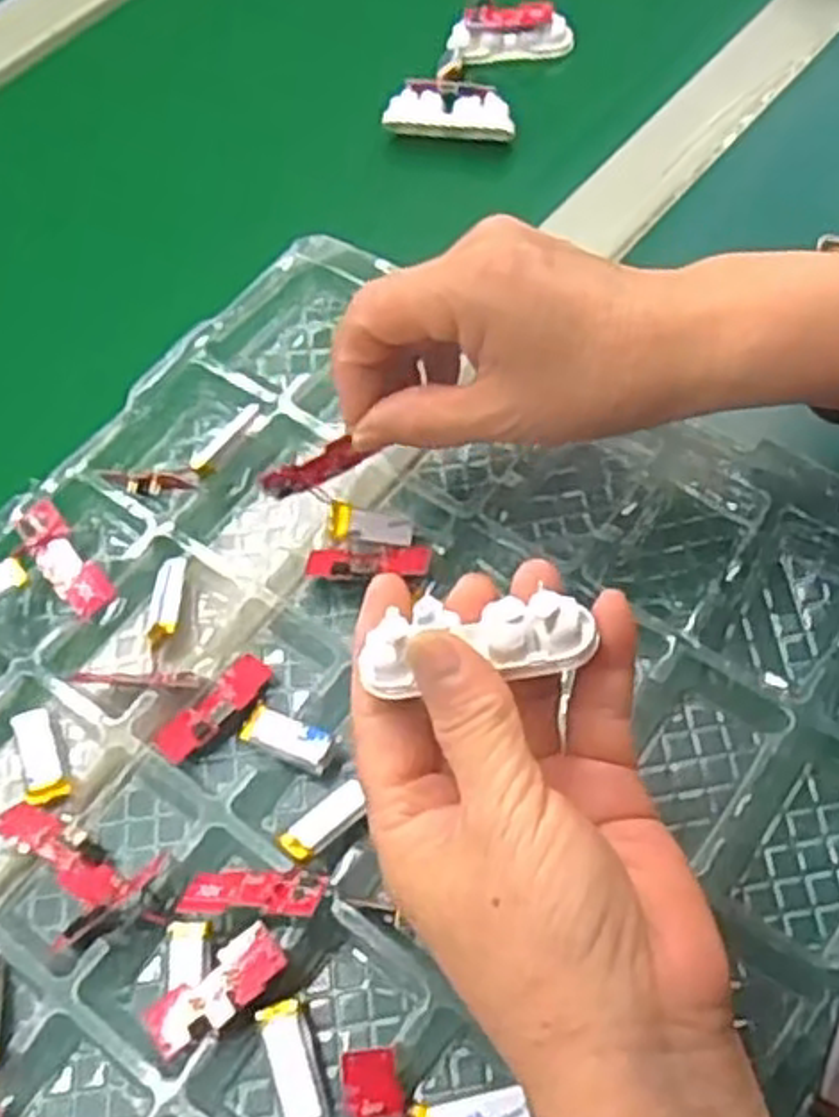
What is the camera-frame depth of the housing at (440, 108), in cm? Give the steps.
Opposite edges: (382, 112), (515, 122)
Real size across the view ≈ 6.3 cm
Apparent size = √((515 − 382)² + (122 − 112)²) = 133 px
Focal length ≈ 1070 px
Distance from the camera = focal length × real size / apparent size = 1070 × 6.3 / 133 = 50.7 cm
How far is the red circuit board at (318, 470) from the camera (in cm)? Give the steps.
Opposite edges: (264, 494), (360, 449)
Real size across the view ≈ 3.6 cm
Apparent size = √((360 − 264)² + (494 − 449)²) = 106 px
Distance from the camera = focal length × real size / apparent size = 1070 × 3.6 / 106 = 36.3 cm
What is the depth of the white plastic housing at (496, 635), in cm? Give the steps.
Opposite edges: (354, 656), (598, 635)
Real size across the view ≈ 6.4 cm
Apparent size = √((598 − 354)² + (656 − 635)²) = 245 px
Distance from the camera = focal length × real size / apparent size = 1070 × 6.4 / 245 = 28.0 cm
